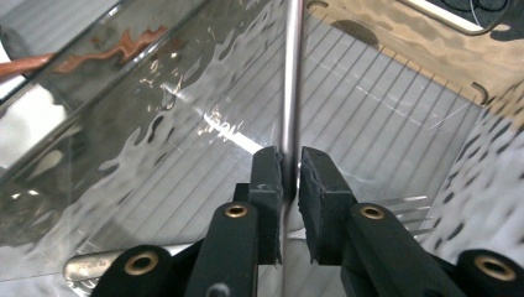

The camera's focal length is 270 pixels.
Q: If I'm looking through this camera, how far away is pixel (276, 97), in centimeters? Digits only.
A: 18.6
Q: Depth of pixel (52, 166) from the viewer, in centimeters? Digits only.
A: 9.9
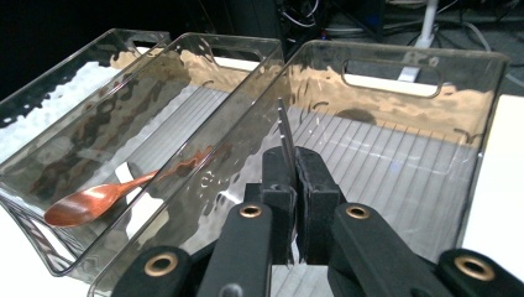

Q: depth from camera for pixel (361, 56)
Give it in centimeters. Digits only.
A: 24.3
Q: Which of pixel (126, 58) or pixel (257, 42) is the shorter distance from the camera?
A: pixel (257, 42)
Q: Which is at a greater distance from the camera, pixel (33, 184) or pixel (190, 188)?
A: pixel (33, 184)
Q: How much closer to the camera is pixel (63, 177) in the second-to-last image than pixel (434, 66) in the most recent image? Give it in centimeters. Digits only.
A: 10.3
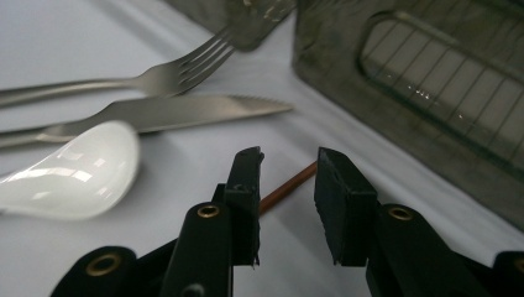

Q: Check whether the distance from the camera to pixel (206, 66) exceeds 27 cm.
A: no
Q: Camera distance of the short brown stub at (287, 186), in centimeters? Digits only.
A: 12.6
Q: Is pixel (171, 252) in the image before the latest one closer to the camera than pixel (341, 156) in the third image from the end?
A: yes
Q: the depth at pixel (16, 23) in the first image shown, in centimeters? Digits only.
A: 20.2
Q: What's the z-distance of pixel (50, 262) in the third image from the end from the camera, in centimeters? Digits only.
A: 14.7
